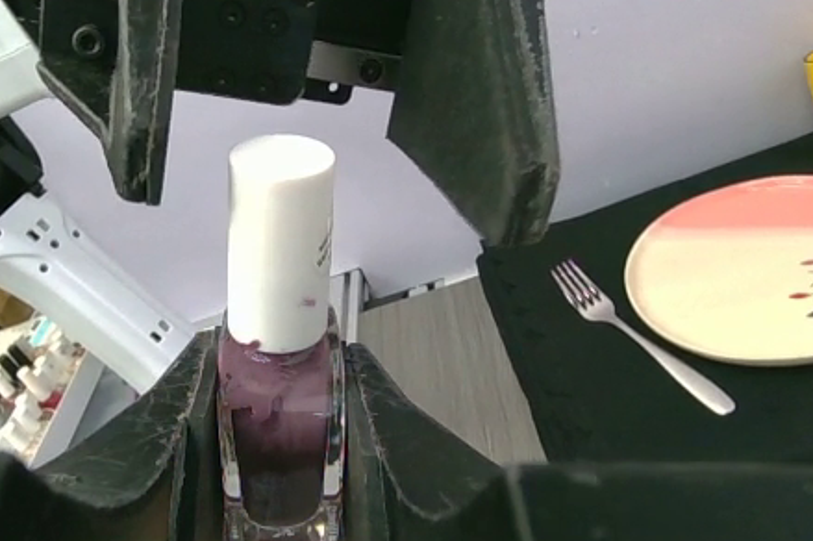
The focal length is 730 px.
physical length of the white cap located at (282, 175): 33 millimetres
the white cap located at (282, 175) width: 15 millimetres
camera-nearest of the pink-and-white plate and the white cap located at (282, 175): the white cap
